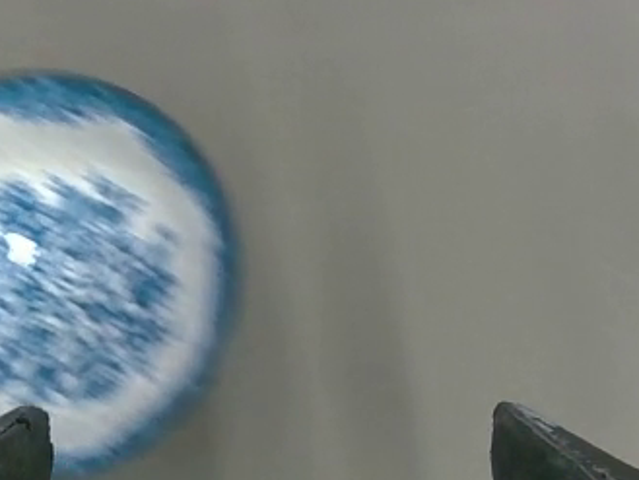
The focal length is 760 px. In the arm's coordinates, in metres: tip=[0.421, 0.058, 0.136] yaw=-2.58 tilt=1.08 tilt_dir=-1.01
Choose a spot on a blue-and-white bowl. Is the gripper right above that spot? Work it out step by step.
Blue-and-white bowl: at (30, 271)
Going straight down, the gripper lands at: (277, 452)
Offset right in the image ≈ -0.081 m
Offset up in the image ≈ 0.058 m
Image right, in the arm's axes = (cos(yaw), sin(yaw)) = (cos(-2.58), sin(-2.58)) = (-0.846, -0.533)
Image up, in the arm's axes = (-sin(yaw), cos(yaw)) = (0.533, -0.846)
Move = offset right × image right + offset up × image up = -0.081 × (-0.846, -0.533) + 0.058 × (0.533, -0.846) = (0.099, -0.006) m
Goal = tip + move = (0.421, 0.058) + (0.099, -0.006) = (0.520, 0.052) m
Distance to move = √(0.099² + (-0.006)²) = 0.099 m
Lined up (within 0.02 m)? 0.099 ≥ 0.02, so no
